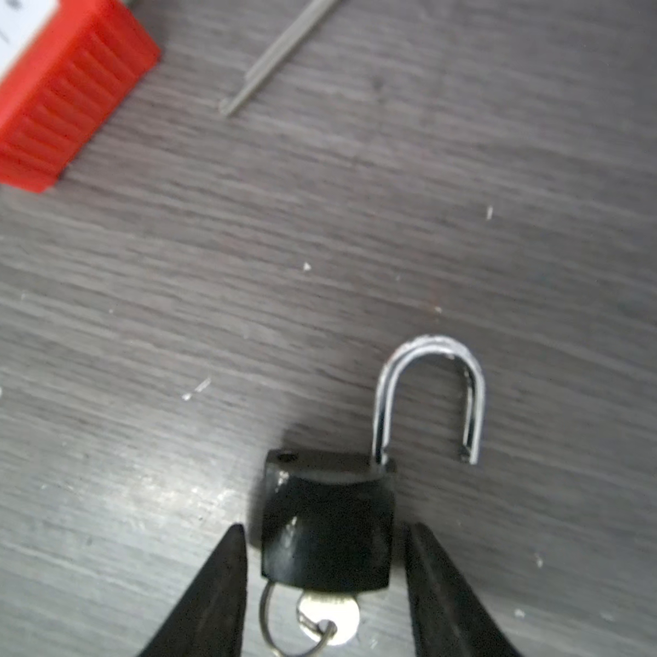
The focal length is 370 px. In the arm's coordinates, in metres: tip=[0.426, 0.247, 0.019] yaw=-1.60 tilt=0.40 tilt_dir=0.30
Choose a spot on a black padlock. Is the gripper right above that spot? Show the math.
Black padlock: at (328, 507)
Going straight down, the gripper lands at: (325, 542)
Gap right in the image ≈ 0.002 m
Gap up in the image ≈ 0.014 m
Image right, in the arm's axes = (cos(yaw), sin(yaw)) = (cos(-1.60), sin(-1.60)) = (-0.029, -1.000)
Image up, in the arm's axes = (-sin(yaw), cos(yaw)) = (1.000, -0.029)
Move = gap right × image right + gap up × image up = 0.002 × (-0.029, -1.000) + 0.014 × (1.000, -0.029) = (0.014, -0.002) m
New position = tip + move = (0.426, 0.247) + (0.014, -0.002) = (0.440, 0.245) m
Distance to move = √(0.014² + (-0.002)²) = 0.014 m
Lined up (within 0.02 m)? 0.014 < 0.02, so yes
